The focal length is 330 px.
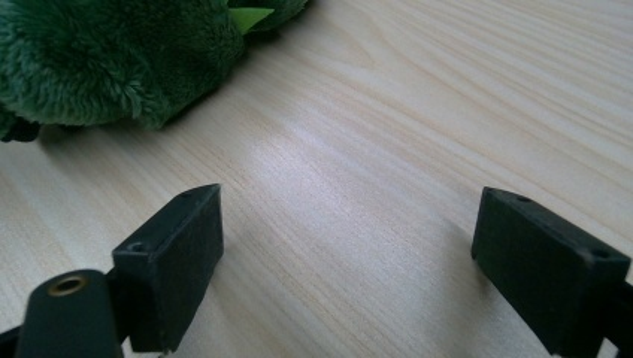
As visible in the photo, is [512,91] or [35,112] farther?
[512,91]

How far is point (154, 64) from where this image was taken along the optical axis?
0.360ft

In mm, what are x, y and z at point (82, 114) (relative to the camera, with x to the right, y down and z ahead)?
(-72, -21, 100)

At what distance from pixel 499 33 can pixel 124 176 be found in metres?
0.17

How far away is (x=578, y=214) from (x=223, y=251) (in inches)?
4.68

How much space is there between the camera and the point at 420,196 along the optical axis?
112 mm

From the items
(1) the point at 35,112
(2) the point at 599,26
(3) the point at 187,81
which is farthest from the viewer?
(2) the point at 599,26

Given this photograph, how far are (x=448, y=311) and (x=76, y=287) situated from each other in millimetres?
91

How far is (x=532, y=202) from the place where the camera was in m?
0.08

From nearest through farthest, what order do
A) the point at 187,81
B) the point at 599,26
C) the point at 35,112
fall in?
the point at 35,112
the point at 187,81
the point at 599,26

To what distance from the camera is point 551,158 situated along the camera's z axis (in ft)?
0.39

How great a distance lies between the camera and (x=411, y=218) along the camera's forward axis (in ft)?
0.36

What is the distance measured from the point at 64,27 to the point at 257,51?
74mm

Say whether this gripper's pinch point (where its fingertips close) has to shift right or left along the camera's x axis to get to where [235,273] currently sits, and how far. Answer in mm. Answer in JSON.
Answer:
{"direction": "left", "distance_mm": 34}

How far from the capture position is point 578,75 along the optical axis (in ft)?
0.46

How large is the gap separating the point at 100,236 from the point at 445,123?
0.430 feet

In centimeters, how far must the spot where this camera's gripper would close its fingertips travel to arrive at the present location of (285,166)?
2.4

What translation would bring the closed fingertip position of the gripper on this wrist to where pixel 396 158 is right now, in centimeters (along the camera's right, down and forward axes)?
(2.1, -1.6, 0.7)

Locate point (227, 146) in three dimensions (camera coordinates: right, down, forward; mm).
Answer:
(-33, -13, 123)

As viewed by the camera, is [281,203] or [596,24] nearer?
[281,203]

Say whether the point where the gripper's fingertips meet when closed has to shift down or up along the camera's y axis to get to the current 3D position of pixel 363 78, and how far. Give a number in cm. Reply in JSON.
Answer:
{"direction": "up", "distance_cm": 5.2}

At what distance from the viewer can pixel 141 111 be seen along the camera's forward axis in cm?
11.0

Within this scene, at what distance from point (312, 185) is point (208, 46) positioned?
64 mm

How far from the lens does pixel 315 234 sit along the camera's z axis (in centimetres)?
10.6

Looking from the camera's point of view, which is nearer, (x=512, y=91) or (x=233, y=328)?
(x=233, y=328)

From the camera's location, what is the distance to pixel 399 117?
129mm

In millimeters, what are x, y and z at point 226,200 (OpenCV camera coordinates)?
(-31, 7, 112)
